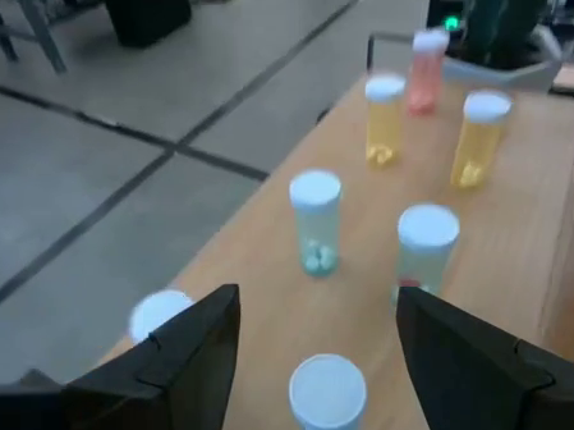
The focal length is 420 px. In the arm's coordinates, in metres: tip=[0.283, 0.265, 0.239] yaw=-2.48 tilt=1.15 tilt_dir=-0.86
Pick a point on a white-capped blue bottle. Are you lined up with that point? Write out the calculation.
White-capped blue bottle: pixel (326, 403)
Spot straight below the gripper: (334, 402)
Error right in the picture ≈ -0.004 m
Error up in the picture ≈ 0.000 m
Picture right, in the arm's axes = (cos(yaw), sin(yaw)) = (cos(-2.48), sin(-2.48)) = (-0.789, -0.614)
Picture up, in the arm's axes = (-sin(yaw), cos(yaw)) = (0.614, -0.789)
Move = error right × picture right + error up × picture up = -0.004 × (-0.789, -0.614) + 0.000 × (0.614, -0.789) = (0.003, 0.002) m
Target = tip + move = (0.283, 0.265) + (0.003, 0.002) = (0.286, 0.267) m
Length of the move = √(0.003² + 0.002²) = 0.004 m
Lined up (within 0.02 m)? 0.004 < 0.02, so yes
